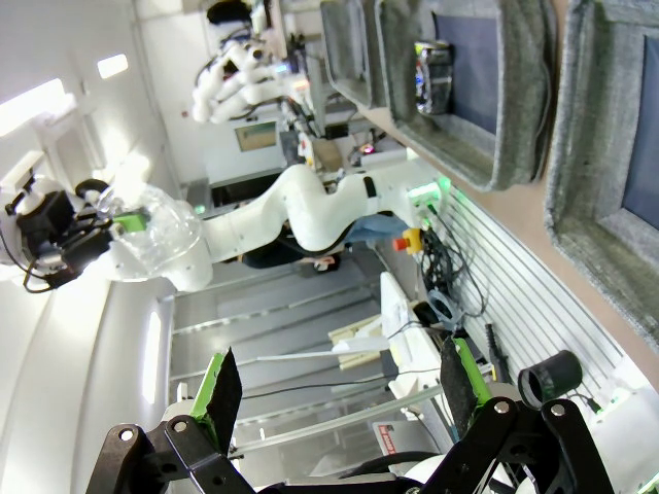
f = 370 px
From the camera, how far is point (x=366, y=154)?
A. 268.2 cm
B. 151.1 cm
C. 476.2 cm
A
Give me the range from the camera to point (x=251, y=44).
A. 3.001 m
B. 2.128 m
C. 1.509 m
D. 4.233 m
B
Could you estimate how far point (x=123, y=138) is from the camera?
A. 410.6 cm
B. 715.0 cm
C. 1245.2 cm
A
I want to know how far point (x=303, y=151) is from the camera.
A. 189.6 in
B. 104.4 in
B
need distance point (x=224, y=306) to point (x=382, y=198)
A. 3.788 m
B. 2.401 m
A
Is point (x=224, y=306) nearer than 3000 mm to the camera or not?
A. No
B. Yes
A
